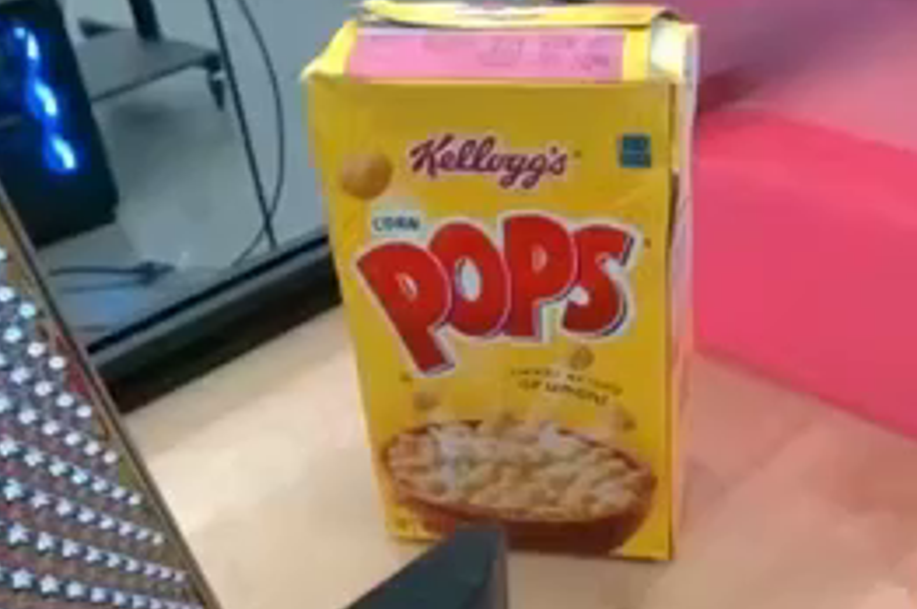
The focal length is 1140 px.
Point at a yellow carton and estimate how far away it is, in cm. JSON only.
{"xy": [498, 117], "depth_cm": 22.1}
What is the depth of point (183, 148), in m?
2.723
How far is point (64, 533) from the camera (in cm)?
12.1
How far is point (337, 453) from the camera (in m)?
0.326
